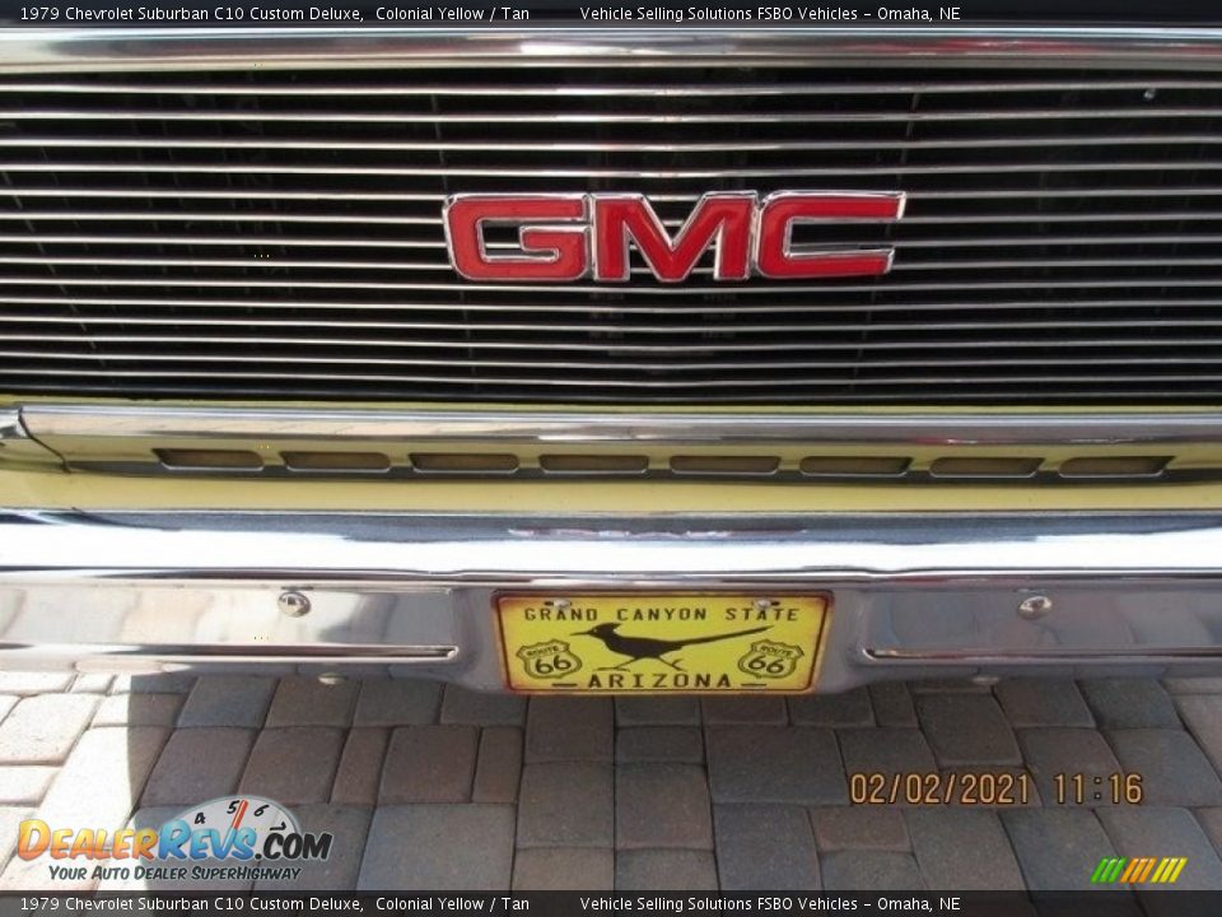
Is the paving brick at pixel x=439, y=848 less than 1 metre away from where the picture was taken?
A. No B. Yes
A
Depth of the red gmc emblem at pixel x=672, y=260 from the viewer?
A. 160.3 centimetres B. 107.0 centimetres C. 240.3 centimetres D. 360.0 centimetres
B
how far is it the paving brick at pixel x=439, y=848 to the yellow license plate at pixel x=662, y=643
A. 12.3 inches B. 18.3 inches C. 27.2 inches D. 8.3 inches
B
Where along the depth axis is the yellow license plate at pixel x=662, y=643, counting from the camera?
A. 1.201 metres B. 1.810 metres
A
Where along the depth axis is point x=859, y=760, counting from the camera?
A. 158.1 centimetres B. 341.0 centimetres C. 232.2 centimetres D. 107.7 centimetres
A
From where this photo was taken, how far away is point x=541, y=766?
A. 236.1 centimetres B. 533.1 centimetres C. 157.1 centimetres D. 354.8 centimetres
C
